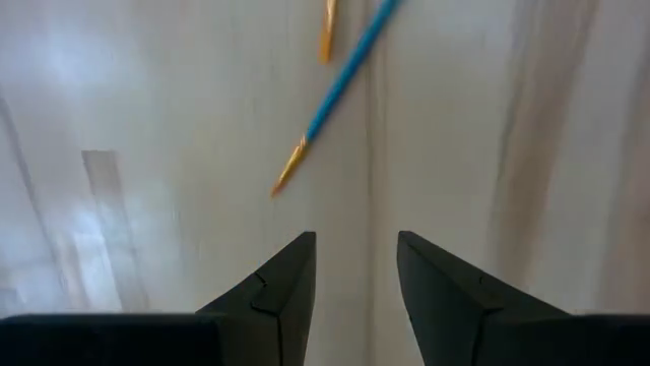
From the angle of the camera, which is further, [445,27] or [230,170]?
[230,170]

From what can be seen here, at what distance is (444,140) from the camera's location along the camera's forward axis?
14.1 centimetres

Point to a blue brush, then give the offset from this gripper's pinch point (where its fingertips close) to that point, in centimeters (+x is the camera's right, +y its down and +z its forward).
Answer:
(340, 86), offset (-0.4, -6.2, 3.5)

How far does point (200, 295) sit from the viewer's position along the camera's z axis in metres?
0.196

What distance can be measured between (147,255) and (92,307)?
0.069 meters

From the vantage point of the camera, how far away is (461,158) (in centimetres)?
14.2

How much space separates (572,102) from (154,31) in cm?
18.5

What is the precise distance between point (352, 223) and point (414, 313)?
0.242 ft

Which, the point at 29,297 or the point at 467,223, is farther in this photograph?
the point at 29,297

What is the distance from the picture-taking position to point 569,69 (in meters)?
0.124

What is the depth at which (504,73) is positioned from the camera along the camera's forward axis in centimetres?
12.9

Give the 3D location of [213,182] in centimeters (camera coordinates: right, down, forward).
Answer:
(-6.0, -0.2, 17.2)

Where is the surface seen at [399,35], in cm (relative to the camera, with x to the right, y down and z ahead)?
(2.9, -6.1, 13.3)

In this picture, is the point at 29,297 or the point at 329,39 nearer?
the point at 329,39

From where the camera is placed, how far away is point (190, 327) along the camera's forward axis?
0.035m

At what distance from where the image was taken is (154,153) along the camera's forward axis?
0.572ft

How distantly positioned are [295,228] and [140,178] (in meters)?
0.091

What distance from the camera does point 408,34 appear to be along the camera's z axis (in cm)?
13.2
